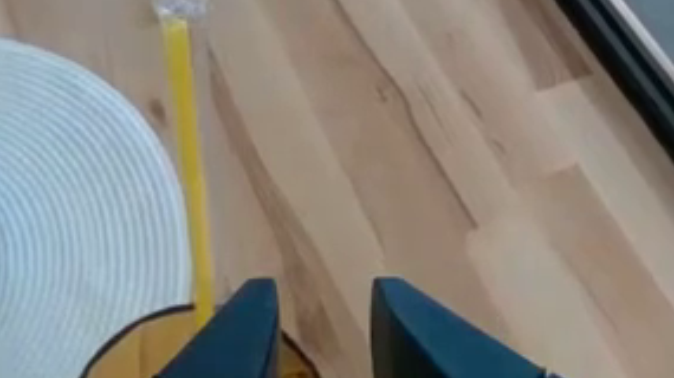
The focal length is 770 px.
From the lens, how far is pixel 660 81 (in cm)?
48.3

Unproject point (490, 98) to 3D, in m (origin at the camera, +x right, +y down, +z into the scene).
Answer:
(0.095, -0.057, 0.496)

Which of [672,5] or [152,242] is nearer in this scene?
[152,242]

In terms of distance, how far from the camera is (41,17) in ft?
1.702

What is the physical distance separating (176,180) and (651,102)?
11.42 inches

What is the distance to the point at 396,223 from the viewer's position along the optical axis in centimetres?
45.4

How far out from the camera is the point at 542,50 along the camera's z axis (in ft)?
1.686

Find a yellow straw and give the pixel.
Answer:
(185, 124)

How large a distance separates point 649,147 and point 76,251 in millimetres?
347

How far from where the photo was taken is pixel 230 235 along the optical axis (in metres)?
0.447

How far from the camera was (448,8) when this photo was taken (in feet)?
1.739

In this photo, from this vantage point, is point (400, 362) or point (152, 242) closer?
point (400, 362)

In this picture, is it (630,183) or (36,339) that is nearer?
(36,339)

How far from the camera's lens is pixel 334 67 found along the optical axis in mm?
505

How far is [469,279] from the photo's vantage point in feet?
1.440

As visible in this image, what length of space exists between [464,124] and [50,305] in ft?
0.885

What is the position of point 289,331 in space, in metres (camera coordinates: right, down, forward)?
(-0.027, 0.078, 0.421)

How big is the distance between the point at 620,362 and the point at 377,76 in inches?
8.73
